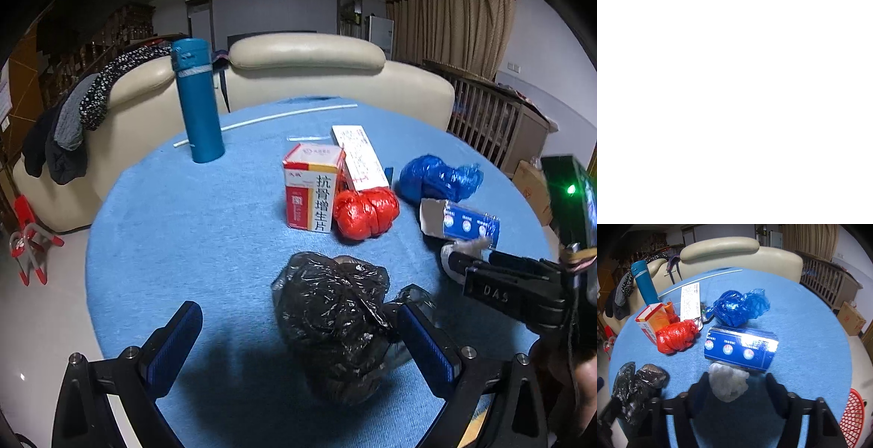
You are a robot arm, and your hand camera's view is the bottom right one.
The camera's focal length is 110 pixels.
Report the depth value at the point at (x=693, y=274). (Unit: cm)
Roughly 55.4 cm.
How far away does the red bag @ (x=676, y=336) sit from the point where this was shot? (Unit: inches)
Roughly 5.5 in.
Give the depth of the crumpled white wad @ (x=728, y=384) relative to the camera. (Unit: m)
Roughly 0.124 m.
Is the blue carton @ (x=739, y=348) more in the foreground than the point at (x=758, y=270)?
Yes.
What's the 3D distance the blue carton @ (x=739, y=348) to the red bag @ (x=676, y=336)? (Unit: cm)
Roughly 9.8 cm.
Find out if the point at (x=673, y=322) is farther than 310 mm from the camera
No.
